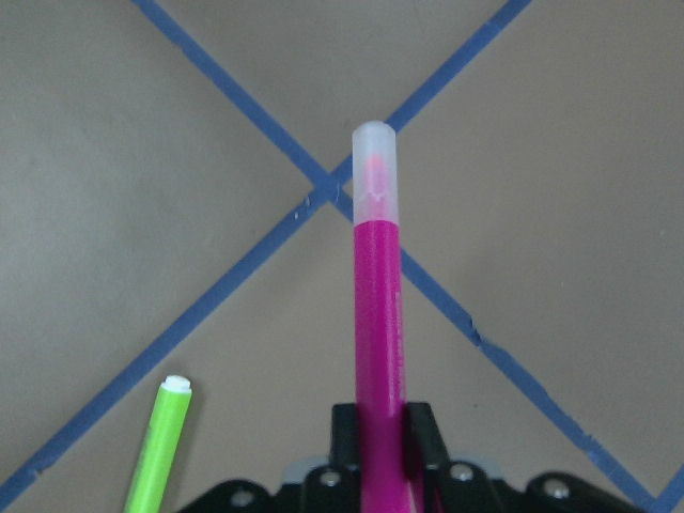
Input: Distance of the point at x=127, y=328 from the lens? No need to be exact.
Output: Around 0.25 m
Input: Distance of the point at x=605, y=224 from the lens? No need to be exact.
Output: Around 0.27 m
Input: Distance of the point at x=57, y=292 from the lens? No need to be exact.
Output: Around 0.26 m
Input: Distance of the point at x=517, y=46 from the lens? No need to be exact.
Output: Around 0.29 m
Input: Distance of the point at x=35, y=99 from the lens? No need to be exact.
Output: Around 0.27 m
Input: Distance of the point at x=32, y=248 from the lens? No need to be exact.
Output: Around 0.26 m
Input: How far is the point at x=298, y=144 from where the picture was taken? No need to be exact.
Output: Around 0.27 m
